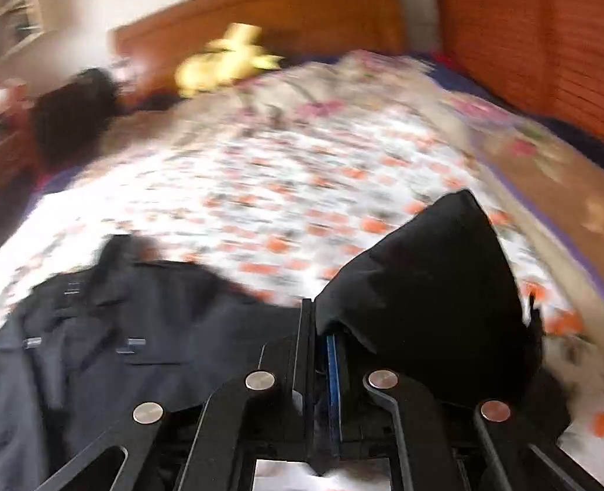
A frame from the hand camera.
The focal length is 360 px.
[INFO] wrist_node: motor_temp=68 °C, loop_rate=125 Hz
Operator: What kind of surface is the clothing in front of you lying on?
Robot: It is lying on a bed with a patterned sheet.
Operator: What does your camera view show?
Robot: It shows a black gripper at some dark clothing on a bed, with a yellow item near the headboard.
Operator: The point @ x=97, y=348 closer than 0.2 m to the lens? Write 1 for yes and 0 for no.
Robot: 0
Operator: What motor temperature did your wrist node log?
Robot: The logged motor temperature is 68 °C.
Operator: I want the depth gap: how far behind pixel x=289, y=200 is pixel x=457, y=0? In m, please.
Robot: approximately 0.369 m
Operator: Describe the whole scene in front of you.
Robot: I see a bed with a floral sheet, with dark clothing lying on it and my black gripper reaching in from the bottom of the view. Part of the dark fabric is bunched up at the gripper's fingers. Farther back there is a soft-looking yellow item near a wooden headboard, and the image is somewhat blurry.
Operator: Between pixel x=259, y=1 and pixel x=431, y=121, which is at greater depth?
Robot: pixel x=259, y=1
